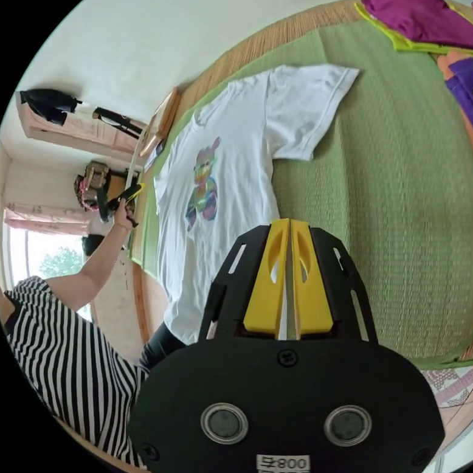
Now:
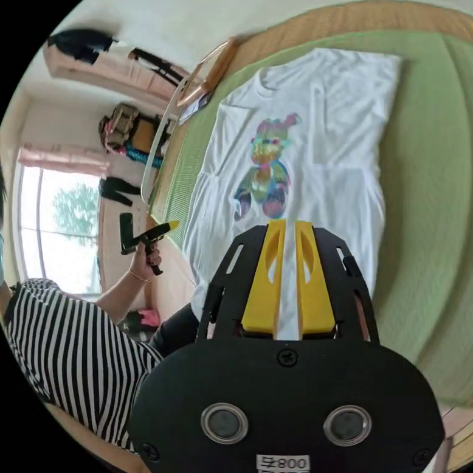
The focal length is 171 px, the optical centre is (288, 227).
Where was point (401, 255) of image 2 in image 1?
[298, 210]
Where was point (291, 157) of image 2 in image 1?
[217, 170]
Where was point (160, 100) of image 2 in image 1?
[125, 154]
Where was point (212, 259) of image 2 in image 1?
[178, 274]
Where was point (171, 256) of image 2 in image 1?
[162, 304]
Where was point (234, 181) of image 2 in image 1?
[185, 202]
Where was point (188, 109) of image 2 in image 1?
[149, 157]
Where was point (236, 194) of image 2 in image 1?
[187, 212]
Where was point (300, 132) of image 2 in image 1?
[221, 150]
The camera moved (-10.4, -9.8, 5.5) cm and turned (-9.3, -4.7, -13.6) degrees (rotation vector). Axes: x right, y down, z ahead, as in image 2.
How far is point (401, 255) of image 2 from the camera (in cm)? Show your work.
Match in image 1: (298, 210)
Lens distortion: too large to triangulate
Estimated depth ≈ 19.9 cm
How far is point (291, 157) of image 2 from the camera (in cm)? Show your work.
Match in image 1: (217, 170)
Lens distortion: too large to triangulate
Estimated depth ≈ 30.9 cm
